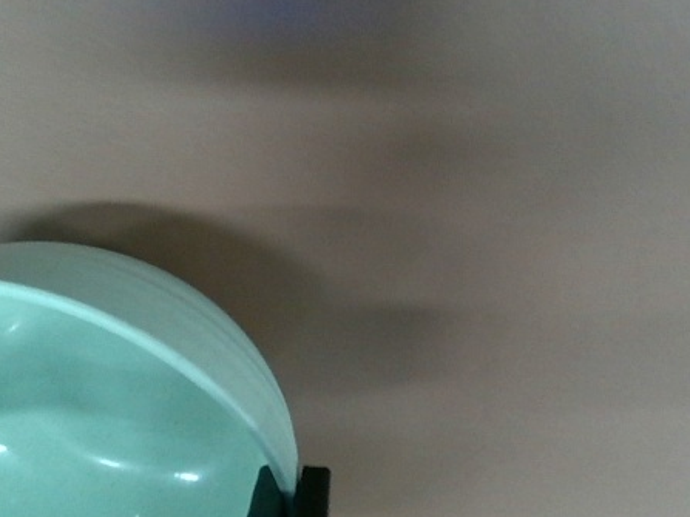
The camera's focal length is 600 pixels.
**Question:** How far does the camera sit from the spot at pixel column 64, row 198? In centimetres, please. Roughly is fine.
**Answer:** Approximately 17 cm

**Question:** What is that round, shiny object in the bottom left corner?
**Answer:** A mint-green bowl or cup

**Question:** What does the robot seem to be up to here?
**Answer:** It seems to be gripping a mint-green bowl or cup by its rim.

**Question:** closest to cam between the spot at pixel column 27, row 33 and the small mint-green bowl at column 40, row 425?
**Answer:** The spot at pixel column 27, row 33

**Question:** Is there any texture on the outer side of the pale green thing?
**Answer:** Yes, it has faint curved lines or ridges running around it.

